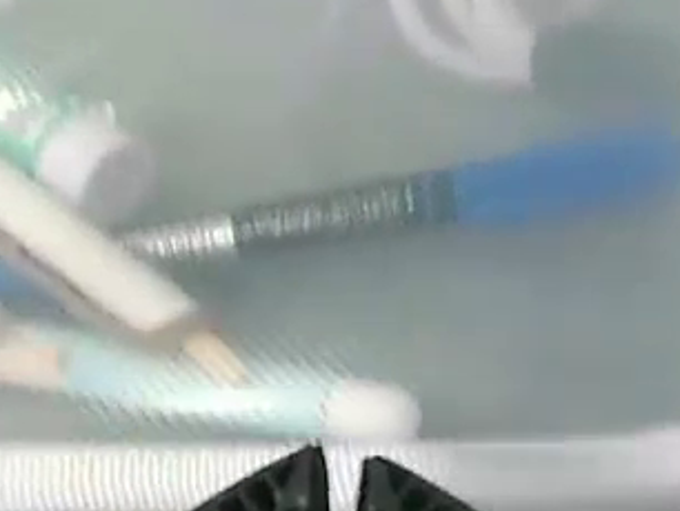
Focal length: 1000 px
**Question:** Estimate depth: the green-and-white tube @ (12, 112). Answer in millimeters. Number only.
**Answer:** 218

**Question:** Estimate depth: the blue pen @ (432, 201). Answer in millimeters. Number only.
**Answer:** 194

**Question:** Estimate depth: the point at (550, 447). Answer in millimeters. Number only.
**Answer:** 161

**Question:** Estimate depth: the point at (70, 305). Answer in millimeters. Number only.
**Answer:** 194

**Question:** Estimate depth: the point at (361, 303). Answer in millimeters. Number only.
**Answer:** 186

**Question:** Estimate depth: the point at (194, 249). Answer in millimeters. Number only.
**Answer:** 196

